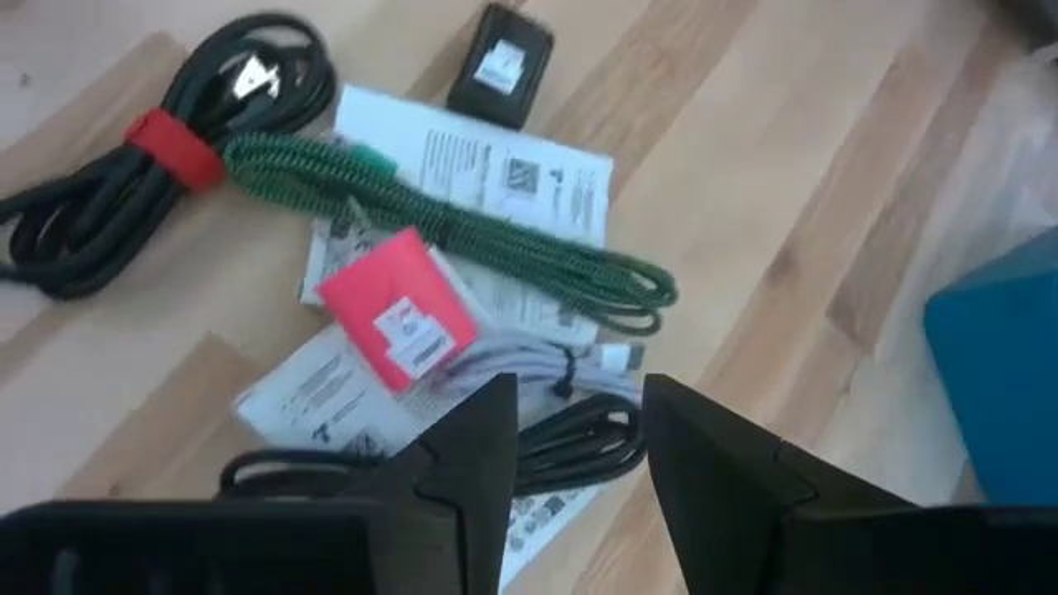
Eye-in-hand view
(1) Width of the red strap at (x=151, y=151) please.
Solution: Approximately 0.015m
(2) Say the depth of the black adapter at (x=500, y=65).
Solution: Approximately 0.204m
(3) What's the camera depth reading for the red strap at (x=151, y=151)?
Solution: Approximately 0.167m
